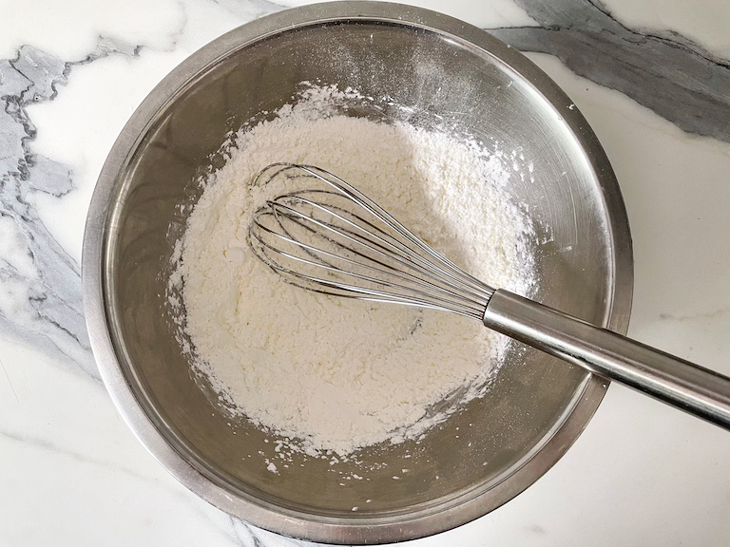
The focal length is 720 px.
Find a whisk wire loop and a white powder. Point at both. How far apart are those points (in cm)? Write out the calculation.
Whisk wire loop: pixel (355, 247), depth ≈ 39.2 cm
White powder: pixel (346, 338), depth ≈ 38.0 cm
Offset in the image plane ≈ 4.9 cm
Depth offset = 39.2 - 38.0 = 1.2 cm
Distance = √(offset in the image plane² + depth offset²) = √(4.9² + 1.2²) = 5.0 cm
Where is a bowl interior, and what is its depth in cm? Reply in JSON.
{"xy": [431, 96], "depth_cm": 37.7}
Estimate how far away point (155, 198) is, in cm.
35.3
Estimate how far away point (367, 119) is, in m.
0.391
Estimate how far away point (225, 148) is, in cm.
37.9
